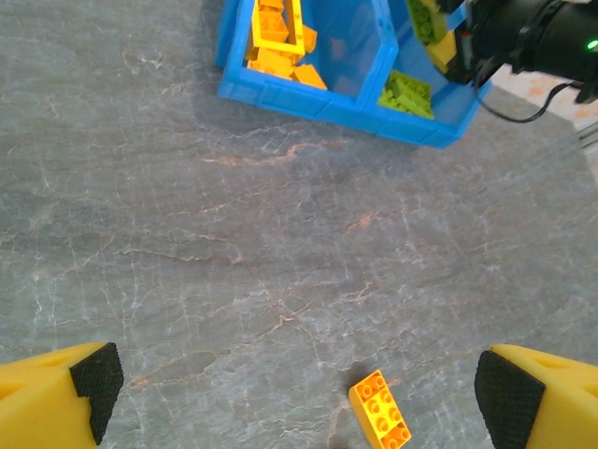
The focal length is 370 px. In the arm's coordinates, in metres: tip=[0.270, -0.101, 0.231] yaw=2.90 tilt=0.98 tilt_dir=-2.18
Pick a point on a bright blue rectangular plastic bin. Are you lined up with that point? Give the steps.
Bright blue rectangular plastic bin: at (308, 98)
Spot straight below the gripper: (163, 384)
Gap right in the image: about 0.097 m
Gap up in the image: about 0.267 m
Image right, in the arm's axes = (cos(yaw), sin(yaw)) = (cos(2.90), sin(2.90)) = (-0.971, 0.239)
Image up, in the arm's axes = (-sin(yaw), cos(yaw)) = (-0.239, -0.971)
Move = gap right * image right + gap up * image up = 0.097 * (-0.971, 0.239) + 0.267 * (-0.239, -0.971) = (-0.158, -0.236) m
Target = tip + move = (0.270, -0.101) + (-0.158, -0.236) = (0.112, -0.337) m
Length of the move = sqrt((-0.158)^2 + (-0.236)^2) = 0.284 m
Lined up (within 0.02 m)? 0.284 >= 0.02, so no
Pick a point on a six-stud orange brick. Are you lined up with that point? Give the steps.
Six-stud orange brick: at (378, 423)
Spot straight below the gripper: (163, 384)
Gap right in the image: about 0.176 m
Gap up in the image: about -0.030 m
Image right, in the arm's axes = (cos(yaw), sin(yaw)) = (cos(2.90), sin(2.90)) = (-0.971, 0.239)
Image up, in the arm's axes = (-sin(yaw), cos(yaw)) = (-0.239, -0.971)
Move = gap right * image right + gap up * image up = 0.176 * (-0.971, 0.239) + (-0.030) * (-0.239, -0.971) = (-0.164, 0.071) m
Target = tip + move = (0.270, -0.101) + (-0.164, 0.071) = (0.106, -0.030) m
Length of the move = sqrt((-0.164)^2 + 0.071^2) = 0.179 m
Lined up (within 0.02 m)? 0.179 >= 0.02, so no
